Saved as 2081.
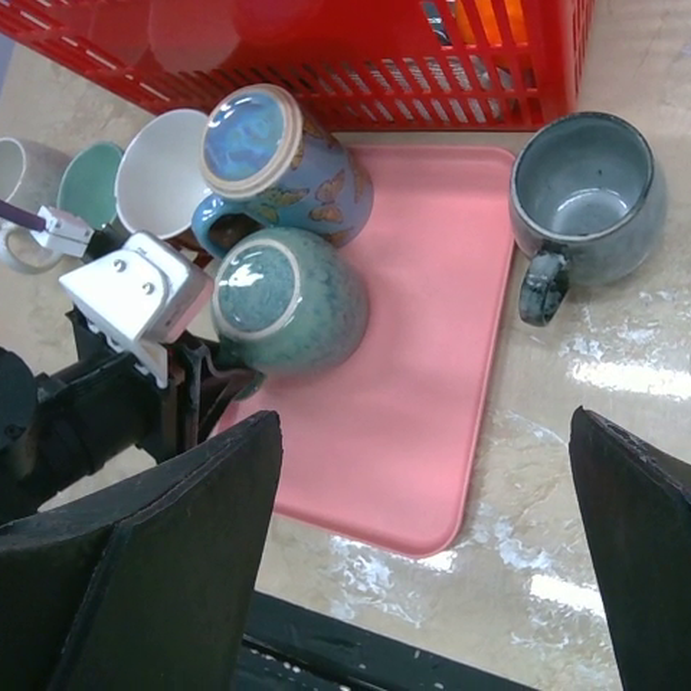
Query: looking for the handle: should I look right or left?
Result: Right
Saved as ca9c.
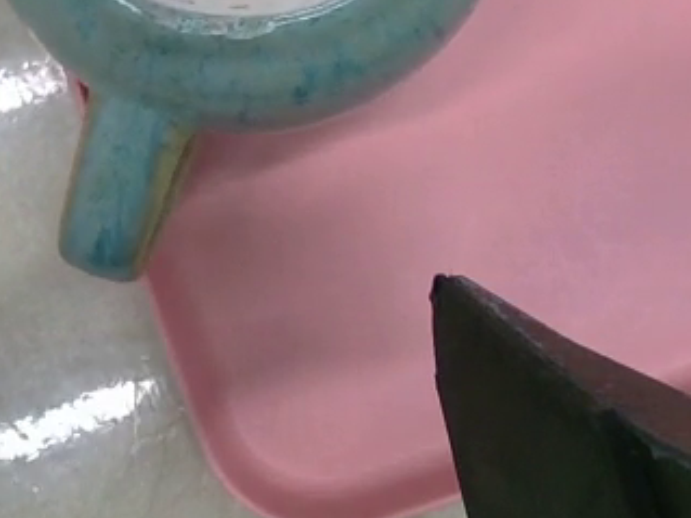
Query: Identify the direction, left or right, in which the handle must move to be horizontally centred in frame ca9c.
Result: Right
